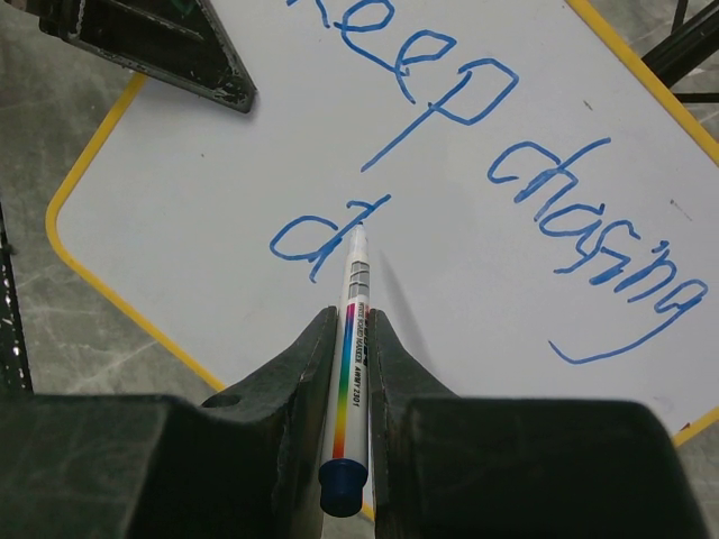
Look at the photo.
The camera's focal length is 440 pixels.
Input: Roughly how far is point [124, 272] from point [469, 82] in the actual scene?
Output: 0.214 meters.
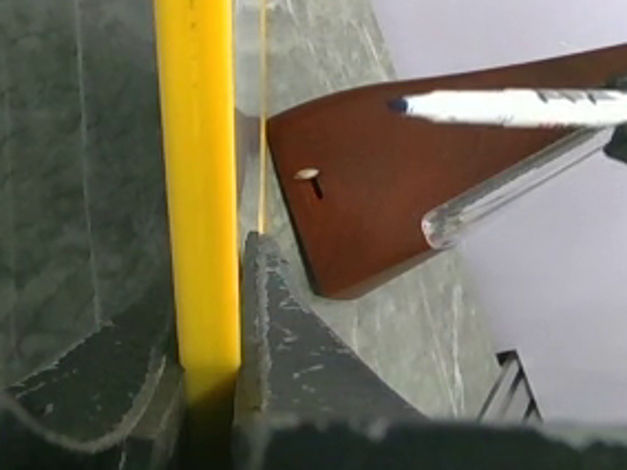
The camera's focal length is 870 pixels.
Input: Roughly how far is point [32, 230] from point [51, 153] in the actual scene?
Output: 0.035 meters.
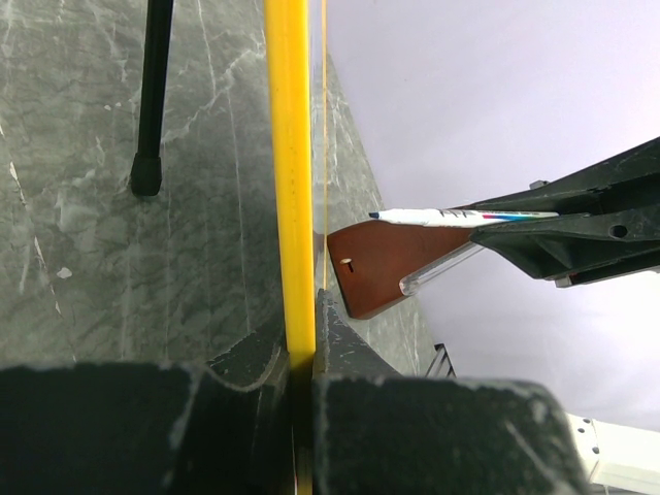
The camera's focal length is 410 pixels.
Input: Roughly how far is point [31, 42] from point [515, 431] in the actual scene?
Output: 0.306 meters.
